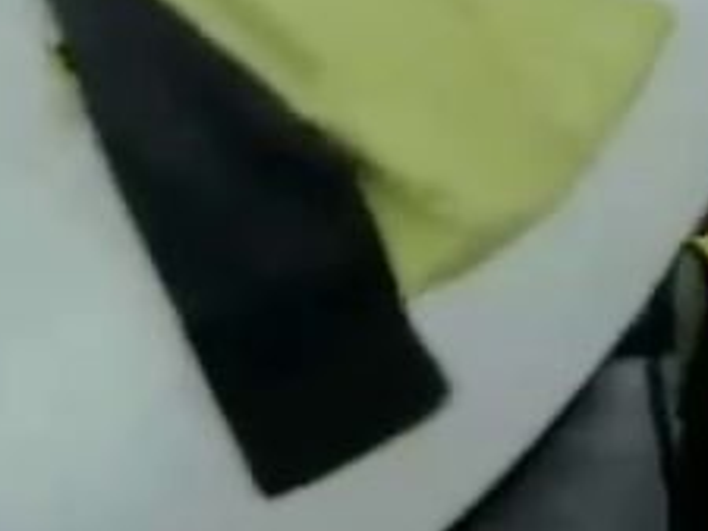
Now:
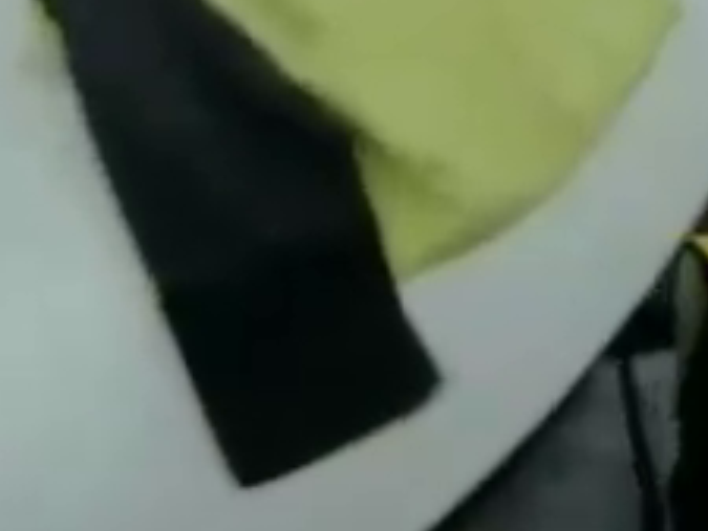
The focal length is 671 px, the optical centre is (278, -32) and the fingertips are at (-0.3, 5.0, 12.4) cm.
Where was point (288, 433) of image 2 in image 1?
[305, 446]
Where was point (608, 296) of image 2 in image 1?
[606, 307]
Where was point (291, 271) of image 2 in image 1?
[291, 306]
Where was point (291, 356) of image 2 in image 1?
[305, 375]
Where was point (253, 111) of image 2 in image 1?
[260, 150]
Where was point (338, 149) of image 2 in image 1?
[341, 179]
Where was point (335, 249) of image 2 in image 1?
[335, 281]
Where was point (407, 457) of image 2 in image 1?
[418, 464]
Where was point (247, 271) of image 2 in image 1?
[248, 306]
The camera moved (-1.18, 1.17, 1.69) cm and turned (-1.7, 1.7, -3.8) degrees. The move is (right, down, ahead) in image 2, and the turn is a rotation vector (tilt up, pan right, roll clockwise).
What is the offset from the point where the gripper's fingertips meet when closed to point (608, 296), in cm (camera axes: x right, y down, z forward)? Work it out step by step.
In image 1: (606, 307)
Lens distortion: large, but it has little effect on this depth
With the camera's turn undone = (606, 307) rotated by (1.7, -1.7, 3.8) degrees = (555, 298)
Parallax in x = 555 − 608 = -53 px
Pixels from centre = 555 − 278 = 277 px
Depth = (focal length × move right − pixels from centre × move ahead) ÷ parallax = (671 × (-1.18) − 277 × 1.69) ÷ (-53) = (-791.78 − 468.13) ÷ (-53) = -1259.91 ÷ (-53) = 23.8 cm
Right of the camera ≈ 14.3 cm
Down from the camera ≈ 14.2 cm
Offset = (right, down, depth) − fingertips = (14.3, 14.2, 23.8) − (-0.3, 5.0, 12.4) = (14.6, 9.2, 11.4) cm
Between the fingers? no
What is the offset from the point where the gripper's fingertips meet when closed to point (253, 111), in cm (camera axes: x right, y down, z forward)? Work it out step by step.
In image 1: (260, 150)
Lens distortion: small
With the camera's turn undone = (260, 150) rotated by (1.7, -1.7, 3.8) degrees = (229, 127)
Parallax in x = 229 − 253 = -24 px
Pixels from centre = 229 − 278 = -49 px
Depth = (focal length × move right − pixels from centre × move ahead) ÷ parallax = (671 × (-1.18) − (-49) × 1.69) ÷ (-24) = (-791.78 − (-82.81)) ÷ (-24) = -708.97 ÷ (-24) = 29.5 cm
Right of the camera = (x − centre x) × depth ÷ focal length = (253 − 278) × 29.5 ÷ 671 = -1.1 cm
Down from the camera = (y − centre y) × depth ÷ focal length = (111 − (-32)) × 29.5 ÷ 671 = 6.3 cm
Offset = (right, down, depth) − fingertips = (-1.1, 6.3, 29.5) − (-0.3, 5.0, 12.4) = (-0.8, 1.3, 17.1) cm
Between the fingers? no
